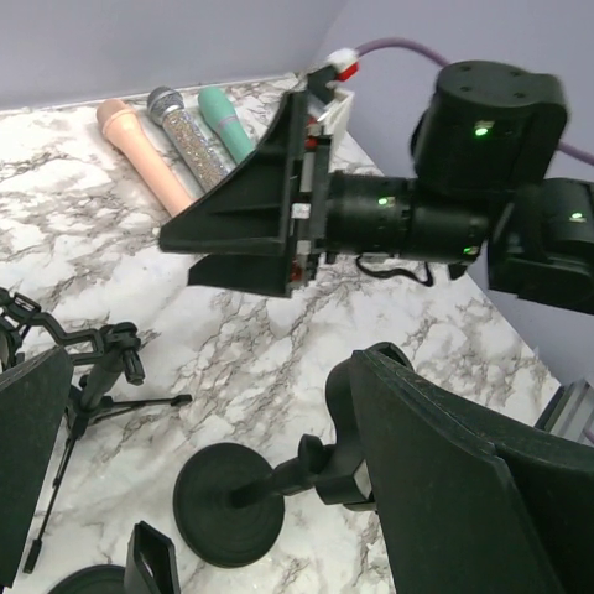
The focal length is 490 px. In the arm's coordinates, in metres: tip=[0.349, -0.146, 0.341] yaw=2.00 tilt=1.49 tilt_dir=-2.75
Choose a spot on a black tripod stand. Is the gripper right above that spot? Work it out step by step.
Black tripod stand: pixel (90, 405)
Spot straight below the gripper: (69, 535)
Error right in the image ≈ -0.010 m (as if seen from straight overhead; perspective puts the point's pixel right of the landing spot)
Error up in the image ≈ 0.077 m
Image right, in the arm's axes = (cos(yaw), sin(yaw)) = (cos(2.00), sin(2.00)) = (-0.416, 0.909)
Image up, in the arm's axes = (-sin(yaw), cos(yaw)) = (-0.909, -0.416)
Move = error right × image right + error up × image up = -0.010 × (-0.416, 0.909) + 0.077 × (-0.909, -0.416) = (-0.066, -0.041) m
Target = tip + move = (0.349, -0.146) + (-0.066, -0.041) = (0.283, -0.187) m
Length of the move = √((-0.066)² + (-0.041)²) = 0.078 m
Lined up (within 0.02 m)? 0.078 ≥ 0.02, so no
